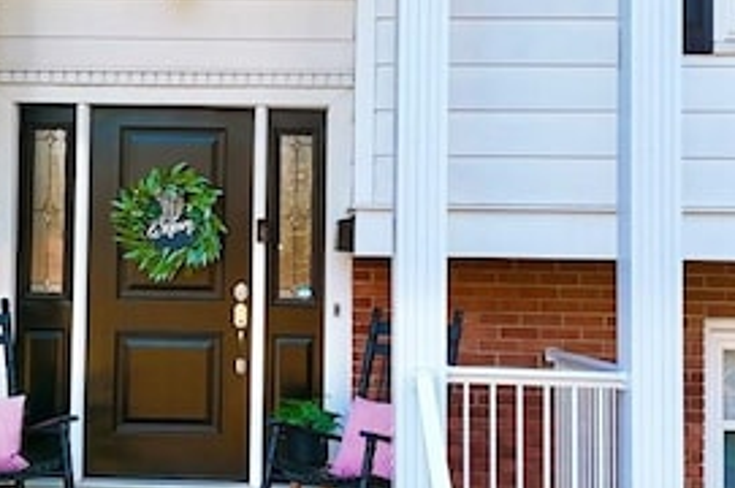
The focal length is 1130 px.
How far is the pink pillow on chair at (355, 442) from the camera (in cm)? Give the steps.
Opposite edges: (357, 397), (357, 478)
Physical size ≈ 29.7 cm
Size in pixels = 478 - 397 = 81 px
Distance = focal length × physical size / size in pixels = 1130 × 29.7 / 81 = 414.3 cm
